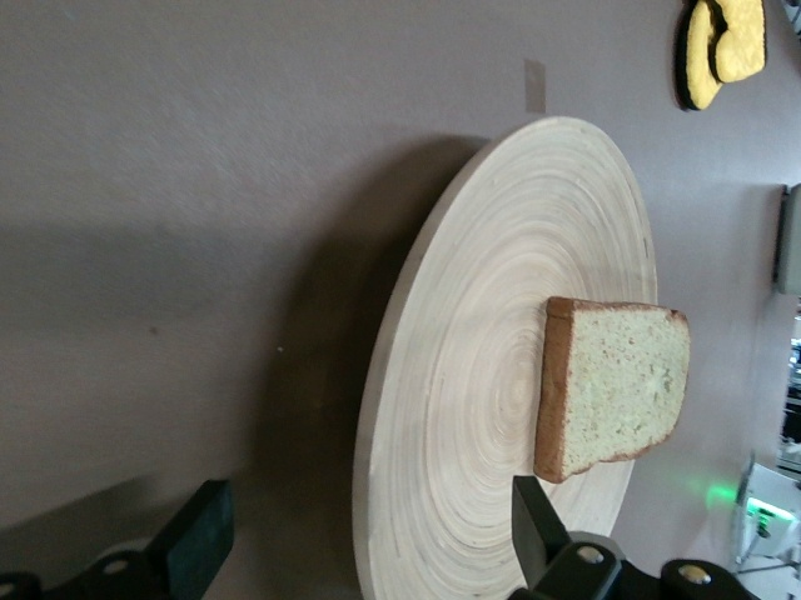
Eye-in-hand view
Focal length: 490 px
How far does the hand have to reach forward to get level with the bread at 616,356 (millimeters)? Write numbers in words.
One hundred fifty-eight millimetres.
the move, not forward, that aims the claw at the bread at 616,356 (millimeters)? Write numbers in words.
One hundred fifty millimetres to the right, then fourteen millimetres up.
